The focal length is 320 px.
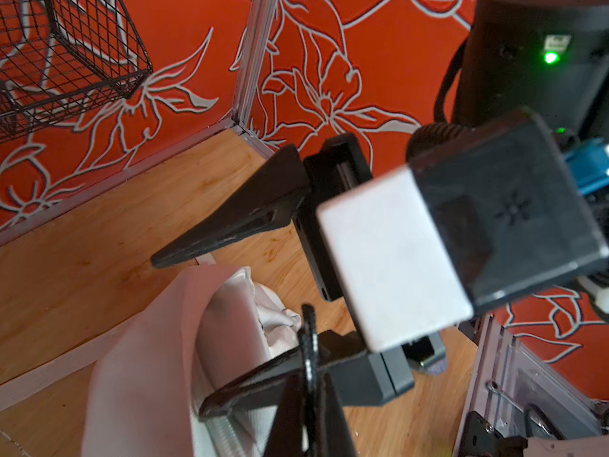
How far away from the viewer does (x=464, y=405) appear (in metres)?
0.59

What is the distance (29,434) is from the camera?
0.38 meters

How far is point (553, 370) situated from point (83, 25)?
1021mm

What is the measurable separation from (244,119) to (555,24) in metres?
0.76

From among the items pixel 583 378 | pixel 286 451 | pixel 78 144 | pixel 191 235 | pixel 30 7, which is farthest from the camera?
pixel 583 378

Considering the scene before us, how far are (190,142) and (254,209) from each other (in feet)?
2.05

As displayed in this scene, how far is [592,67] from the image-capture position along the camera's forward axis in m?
0.11

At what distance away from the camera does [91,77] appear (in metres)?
0.45

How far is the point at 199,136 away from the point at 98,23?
316 millimetres

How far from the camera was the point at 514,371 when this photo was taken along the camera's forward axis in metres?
0.67

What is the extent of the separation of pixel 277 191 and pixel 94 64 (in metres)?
0.46

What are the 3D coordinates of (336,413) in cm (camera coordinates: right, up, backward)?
(0.7, -3.9, -7.5)

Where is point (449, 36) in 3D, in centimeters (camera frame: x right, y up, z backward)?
(22.6, 28.1, -48.2)

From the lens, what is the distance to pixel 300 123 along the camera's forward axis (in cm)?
73.3

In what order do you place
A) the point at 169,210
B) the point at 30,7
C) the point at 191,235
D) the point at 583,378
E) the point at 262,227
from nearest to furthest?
the point at 191,235
the point at 262,227
the point at 30,7
the point at 169,210
the point at 583,378

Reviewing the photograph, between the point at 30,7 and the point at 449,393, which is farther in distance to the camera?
the point at 449,393

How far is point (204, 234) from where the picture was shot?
14.0 centimetres

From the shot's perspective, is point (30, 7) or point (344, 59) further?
point (344, 59)

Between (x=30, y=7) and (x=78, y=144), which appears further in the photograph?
(x=78, y=144)

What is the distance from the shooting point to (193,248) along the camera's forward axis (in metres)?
0.14

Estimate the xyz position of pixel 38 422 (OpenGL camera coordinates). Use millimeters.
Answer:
(-310, -211, -387)

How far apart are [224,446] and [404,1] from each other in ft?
1.91

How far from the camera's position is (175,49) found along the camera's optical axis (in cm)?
53.2
